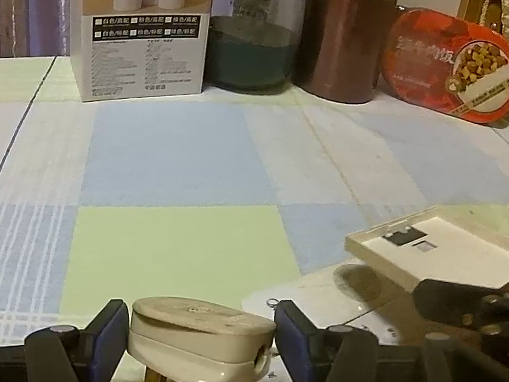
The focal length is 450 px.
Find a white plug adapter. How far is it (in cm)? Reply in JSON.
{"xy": [199, 345], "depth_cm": 12.7}
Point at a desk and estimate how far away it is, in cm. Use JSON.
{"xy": [155, 156], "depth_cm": 36.9}
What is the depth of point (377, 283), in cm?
25.5
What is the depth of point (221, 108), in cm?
45.3
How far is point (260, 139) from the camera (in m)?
0.409
